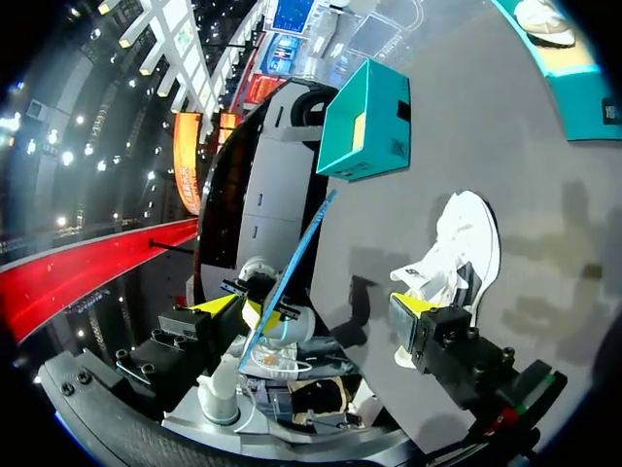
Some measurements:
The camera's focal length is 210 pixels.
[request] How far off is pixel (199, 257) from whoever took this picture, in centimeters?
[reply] Around 243.1 centimeters.
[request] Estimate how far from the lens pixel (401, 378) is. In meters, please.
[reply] Around 0.344 meters.
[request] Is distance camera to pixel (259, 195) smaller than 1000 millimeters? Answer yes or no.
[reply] No.
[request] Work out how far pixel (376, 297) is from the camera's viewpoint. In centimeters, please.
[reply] Around 52.4 centimeters.
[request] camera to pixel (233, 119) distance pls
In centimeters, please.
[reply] Around 565.5 centimeters.
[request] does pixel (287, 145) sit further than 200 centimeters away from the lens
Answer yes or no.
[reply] Yes.
